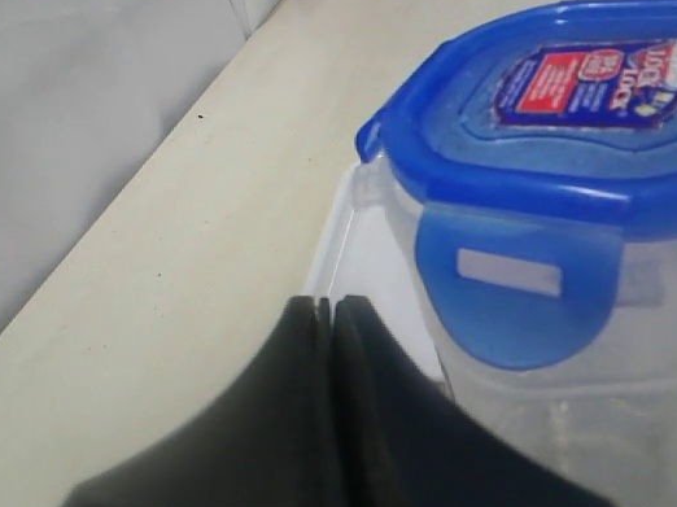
> I need to know: is the surface at column 225, row 245 nearer the camera than the surface at column 579, row 266 is? Yes or no?
No.
> I'm wondering how far the surface at column 357, row 314 is from the surface at column 217, row 250.
~325 mm
> Please determine how far apart the surface at column 225, row 245 and the surface at column 313, row 138 are.
It's about 134 mm.
